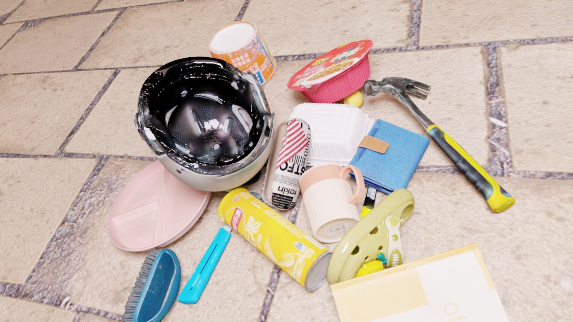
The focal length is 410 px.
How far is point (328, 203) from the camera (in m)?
0.628
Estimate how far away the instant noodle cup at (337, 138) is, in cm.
79.5
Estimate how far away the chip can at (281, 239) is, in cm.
67.5
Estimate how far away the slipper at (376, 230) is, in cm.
60.7
